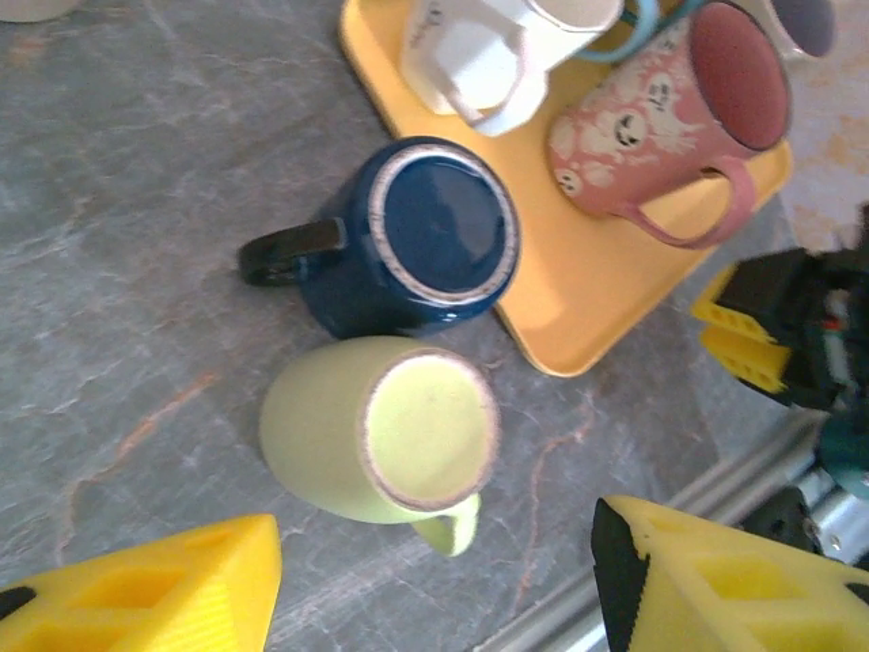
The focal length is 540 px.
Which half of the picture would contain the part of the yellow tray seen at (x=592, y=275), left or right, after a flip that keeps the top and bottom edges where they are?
left
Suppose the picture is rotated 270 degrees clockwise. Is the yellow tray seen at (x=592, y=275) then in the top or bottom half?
top
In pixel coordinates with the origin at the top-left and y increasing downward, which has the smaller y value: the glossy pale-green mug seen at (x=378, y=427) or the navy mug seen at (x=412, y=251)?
the navy mug
